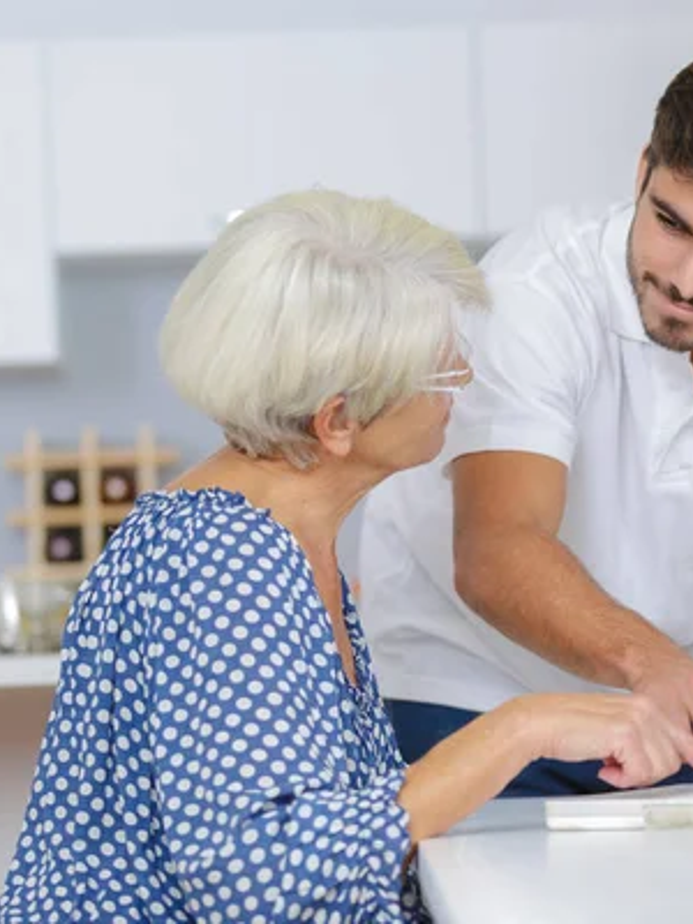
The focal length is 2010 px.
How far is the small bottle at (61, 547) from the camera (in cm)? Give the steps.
Edges: (44, 546), (83, 546)
Actual span ~ 7.7 cm
Span in the image = 83 - 44 = 39 px
Distance = focal length * actual span / span in the image = 2010 * 7.7 / 39 = 396.8 cm
